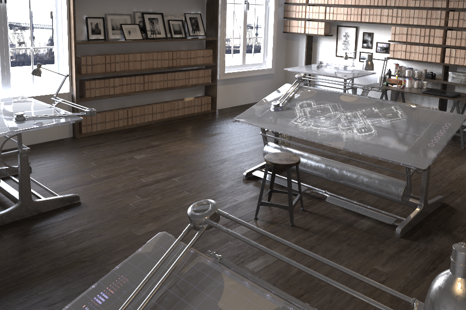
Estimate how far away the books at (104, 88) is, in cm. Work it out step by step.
Edge pixels: (105, 78), (105, 95)
Real size ≈ 23.2 cm
Size in the image = 95 - 78 = 17 px
Focal length ≈ 460 px
Distance from the camera = focal length · real size / size in the image = 460 · 23.2 / 17 = 627.8 cm
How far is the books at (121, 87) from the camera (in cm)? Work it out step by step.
Edge pixels: (121, 77), (121, 93)
Real size ≈ 23.2 cm
Size in the image = 93 - 77 = 16 px
Distance from the camera = focal length · real size / size in the image = 460 · 23.2 / 16 = 667.0 cm
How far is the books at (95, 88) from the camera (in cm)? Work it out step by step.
Edge pixels: (95, 79), (95, 96)
Real size ≈ 22.5 cm
Size in the image = 96 - 79 = 17 px
Distance from the camera = focal length · real size / size in the image = 460 · 22.5 / 17 = 608.8 cm
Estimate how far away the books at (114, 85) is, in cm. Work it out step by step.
Edge pixels: (113, 78), (114, 94)
Real size ≈ 22.3 cm
Size in the image = √((114 - 113)² + (94 - 78)²) = 16 px
Distance from the camera = focal length · real size / size in the image = 460 · 22.3 / 16 = 641.1 cm
